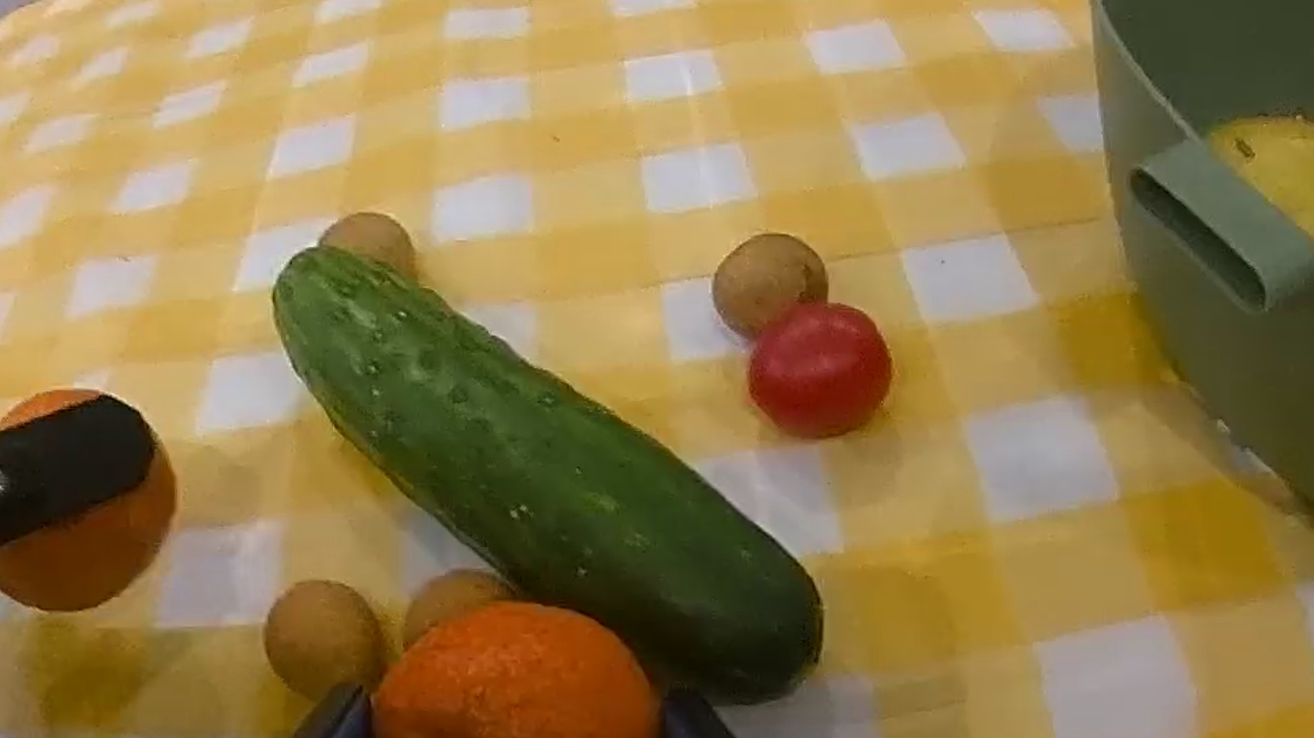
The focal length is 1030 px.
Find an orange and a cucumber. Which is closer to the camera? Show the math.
Orange: at (520, 722), depth ≈ 11.7 cm
Cucumber: at (543, 482), depth ≈ 18.0 cm
Comparison: 11.7 < 18.0
Closer: orange
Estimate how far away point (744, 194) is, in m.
0.266
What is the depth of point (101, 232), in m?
0.333
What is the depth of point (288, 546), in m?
0.231
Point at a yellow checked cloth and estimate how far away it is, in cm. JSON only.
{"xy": [588, 63], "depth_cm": 32.3}
